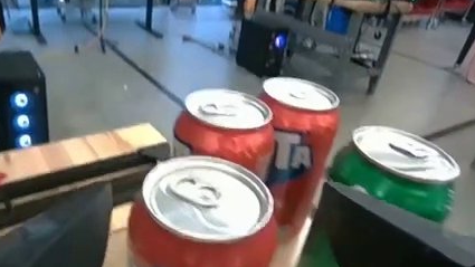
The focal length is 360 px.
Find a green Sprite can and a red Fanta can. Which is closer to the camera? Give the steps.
Green Sprite can: at (390, 164), depth ≈ 18.4 cm
Red Fanta can: at (303, 103), depth ≈ 24.7 cm
Depths: 18.4 < 24.7
Closer: green Sprite can
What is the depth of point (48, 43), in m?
3.801
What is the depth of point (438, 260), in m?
0.064
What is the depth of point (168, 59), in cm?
365.8
